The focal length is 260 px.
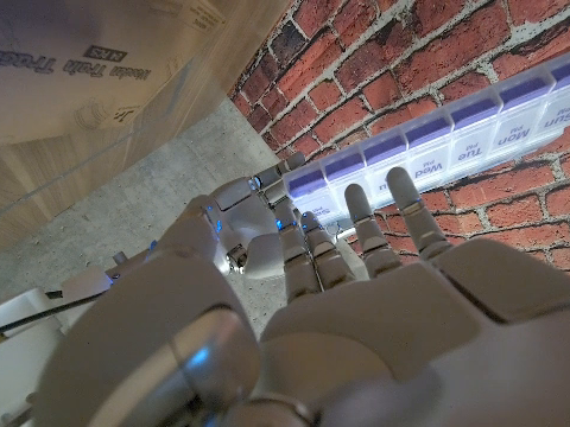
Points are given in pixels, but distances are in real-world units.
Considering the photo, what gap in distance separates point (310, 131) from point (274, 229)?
1.687 ft

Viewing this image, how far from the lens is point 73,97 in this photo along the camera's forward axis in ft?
0.618

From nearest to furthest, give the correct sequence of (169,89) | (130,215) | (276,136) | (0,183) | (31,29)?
(31,29) → (0,183) → (169,89) → (130,215) → (276,136)

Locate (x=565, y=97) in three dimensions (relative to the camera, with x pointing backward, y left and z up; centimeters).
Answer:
(-16.6, -19.5, 7.4)

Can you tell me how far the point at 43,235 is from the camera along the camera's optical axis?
66.3cm

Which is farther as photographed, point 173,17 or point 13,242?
point 13,242

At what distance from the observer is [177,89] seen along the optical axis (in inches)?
20.70

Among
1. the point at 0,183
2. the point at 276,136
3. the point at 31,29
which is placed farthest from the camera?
the point at 276,136

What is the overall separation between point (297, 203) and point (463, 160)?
0.467 ft

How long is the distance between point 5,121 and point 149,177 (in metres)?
0.660

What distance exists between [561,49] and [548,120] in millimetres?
322

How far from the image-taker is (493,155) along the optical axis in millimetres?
204

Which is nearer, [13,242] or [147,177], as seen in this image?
[13,242]

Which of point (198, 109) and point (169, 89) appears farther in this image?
point (198, 109)

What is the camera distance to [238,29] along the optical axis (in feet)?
1.581

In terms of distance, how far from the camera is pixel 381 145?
0.200 metres

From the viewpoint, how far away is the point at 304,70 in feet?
2.121

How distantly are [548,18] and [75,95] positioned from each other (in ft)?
1.858

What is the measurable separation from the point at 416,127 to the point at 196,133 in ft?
2.592

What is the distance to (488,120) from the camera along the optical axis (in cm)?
17.6

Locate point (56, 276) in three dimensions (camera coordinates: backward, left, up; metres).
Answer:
(-0.663, 0.519, -0.135)

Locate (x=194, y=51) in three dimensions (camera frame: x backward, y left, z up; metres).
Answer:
(-0.249, 0.079, 0.133)

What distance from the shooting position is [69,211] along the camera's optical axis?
689mm
